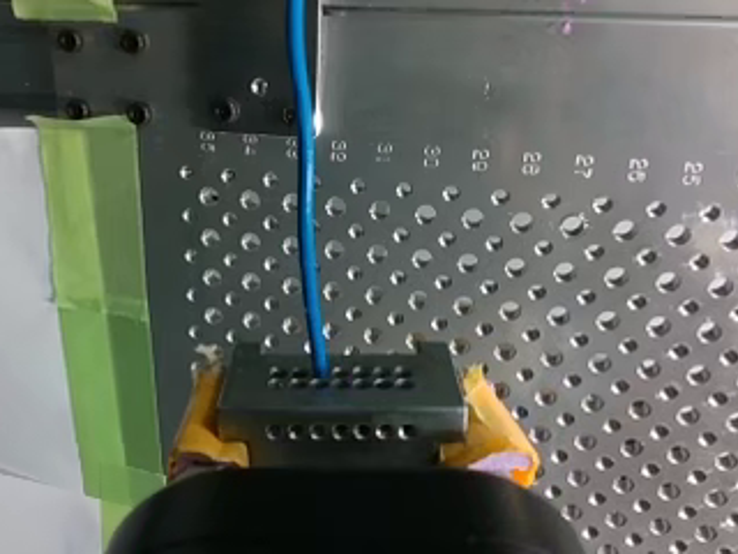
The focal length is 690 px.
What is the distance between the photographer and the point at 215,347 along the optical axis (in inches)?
13.53

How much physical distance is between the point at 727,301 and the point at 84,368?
0.308 meters

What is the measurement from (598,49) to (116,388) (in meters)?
0.280

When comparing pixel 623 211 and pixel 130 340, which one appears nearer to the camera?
pixel 623 211

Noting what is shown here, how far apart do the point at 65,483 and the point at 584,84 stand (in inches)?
13.57

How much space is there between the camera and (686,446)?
1.041ft

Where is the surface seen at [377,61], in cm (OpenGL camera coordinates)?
(0.3, 8.7, -28.4)

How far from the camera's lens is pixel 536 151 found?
0.938ft

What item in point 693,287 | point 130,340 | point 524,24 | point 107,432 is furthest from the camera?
point 107,432

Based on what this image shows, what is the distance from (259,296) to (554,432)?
0.152 m

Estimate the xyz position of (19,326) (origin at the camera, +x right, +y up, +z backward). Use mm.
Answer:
(-186, -26, -361)

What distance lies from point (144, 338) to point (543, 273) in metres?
0.198

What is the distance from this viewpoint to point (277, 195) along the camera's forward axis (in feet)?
1.017

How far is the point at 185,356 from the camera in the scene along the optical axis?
1.144ft

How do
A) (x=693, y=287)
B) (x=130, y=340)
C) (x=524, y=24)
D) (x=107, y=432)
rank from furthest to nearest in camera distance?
(x=107, y=432), (x=130, y=340), (x=693, y=287), (x=524, y=24)

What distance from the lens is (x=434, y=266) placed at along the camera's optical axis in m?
0.309

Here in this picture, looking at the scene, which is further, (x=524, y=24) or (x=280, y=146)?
(x=280, y=146)

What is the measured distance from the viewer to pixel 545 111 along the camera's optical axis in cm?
28.0

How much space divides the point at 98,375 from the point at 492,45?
0.834ft

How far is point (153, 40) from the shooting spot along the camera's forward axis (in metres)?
0.297

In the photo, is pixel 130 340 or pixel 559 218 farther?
pixel 130 340

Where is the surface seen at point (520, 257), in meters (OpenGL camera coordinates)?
(0.064, 0.008, -0.301)

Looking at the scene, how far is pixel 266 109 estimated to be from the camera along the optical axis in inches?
11.61
